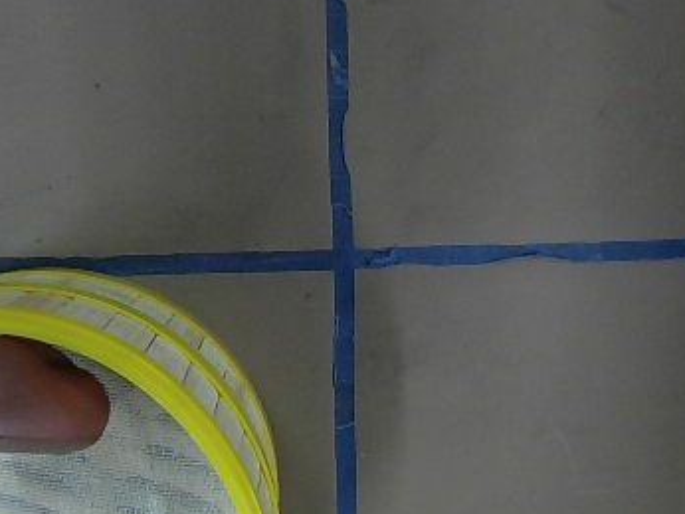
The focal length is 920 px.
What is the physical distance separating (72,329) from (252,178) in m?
0.141

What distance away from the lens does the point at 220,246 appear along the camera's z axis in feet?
1.443

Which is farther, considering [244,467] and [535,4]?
[535,4]

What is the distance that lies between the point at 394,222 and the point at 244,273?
76 millimetres

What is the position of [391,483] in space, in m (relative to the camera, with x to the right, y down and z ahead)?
(0.024, 0.114, 0.458)

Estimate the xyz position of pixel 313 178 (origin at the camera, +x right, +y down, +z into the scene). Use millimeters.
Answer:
(-14, -37, 439)

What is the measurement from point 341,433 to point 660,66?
9.08 inches

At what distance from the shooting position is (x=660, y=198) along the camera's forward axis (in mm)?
449

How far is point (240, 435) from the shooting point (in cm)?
36.1

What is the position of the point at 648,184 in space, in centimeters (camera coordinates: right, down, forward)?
(14.5, -3.4, 44.8)

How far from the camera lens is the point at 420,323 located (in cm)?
44.9

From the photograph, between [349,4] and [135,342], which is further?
[349,4]

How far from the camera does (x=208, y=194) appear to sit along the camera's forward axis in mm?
437

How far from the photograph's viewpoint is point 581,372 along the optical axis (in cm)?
45.6

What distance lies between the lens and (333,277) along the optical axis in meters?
0.445

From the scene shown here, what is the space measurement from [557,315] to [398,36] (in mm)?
153

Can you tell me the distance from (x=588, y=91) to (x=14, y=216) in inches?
10.88

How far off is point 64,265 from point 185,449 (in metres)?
0.128

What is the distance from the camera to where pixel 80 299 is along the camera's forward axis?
0.367 m

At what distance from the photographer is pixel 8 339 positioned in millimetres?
339

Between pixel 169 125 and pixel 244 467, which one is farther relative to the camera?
pixel 169 125
